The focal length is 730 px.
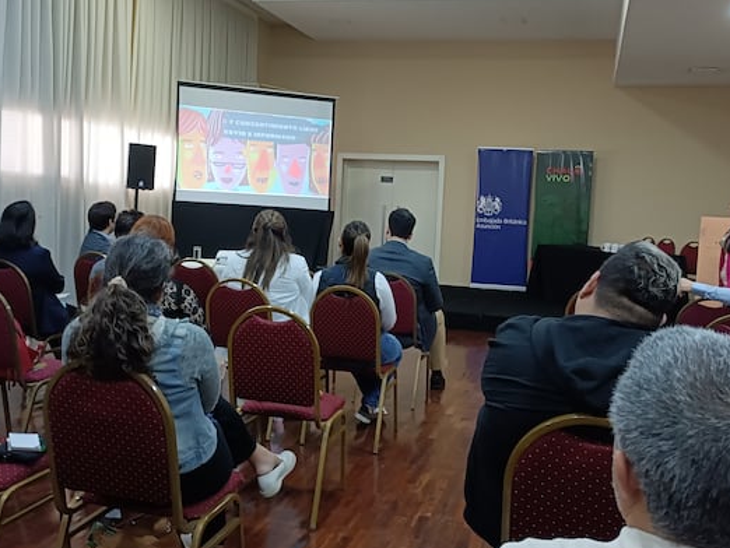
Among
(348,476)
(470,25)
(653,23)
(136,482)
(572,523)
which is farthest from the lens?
(470,25)

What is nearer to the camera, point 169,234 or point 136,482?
point 136,482

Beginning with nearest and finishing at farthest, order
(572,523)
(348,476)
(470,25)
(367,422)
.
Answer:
(572,523), (348,476), (367,422), (470,25)

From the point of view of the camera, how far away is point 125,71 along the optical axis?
24.5 feet

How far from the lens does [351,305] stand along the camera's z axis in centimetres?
367

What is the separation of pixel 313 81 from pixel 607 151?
4168mm

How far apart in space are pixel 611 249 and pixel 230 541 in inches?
287

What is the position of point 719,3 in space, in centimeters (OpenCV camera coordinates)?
(269, -205, 551)

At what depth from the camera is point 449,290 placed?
9.81 m

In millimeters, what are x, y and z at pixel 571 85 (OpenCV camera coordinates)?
(2698, -2462, 9514)

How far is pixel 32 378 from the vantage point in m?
3.38

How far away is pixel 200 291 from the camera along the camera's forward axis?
15.0ft

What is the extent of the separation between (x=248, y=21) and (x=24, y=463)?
8.66 m

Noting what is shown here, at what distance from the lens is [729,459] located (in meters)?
0.75

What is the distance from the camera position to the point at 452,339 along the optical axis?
7676 millimetres

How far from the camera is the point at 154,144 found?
798 cm

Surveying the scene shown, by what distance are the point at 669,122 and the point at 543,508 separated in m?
8.87

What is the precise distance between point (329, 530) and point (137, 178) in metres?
5.11

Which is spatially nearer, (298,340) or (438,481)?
(298,340)

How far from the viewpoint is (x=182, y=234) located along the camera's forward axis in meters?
8.05

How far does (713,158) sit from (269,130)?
5599 mm

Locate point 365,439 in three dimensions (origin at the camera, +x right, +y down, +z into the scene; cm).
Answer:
(0, 92, 410)

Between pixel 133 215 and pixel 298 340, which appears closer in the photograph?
pixel 298 340
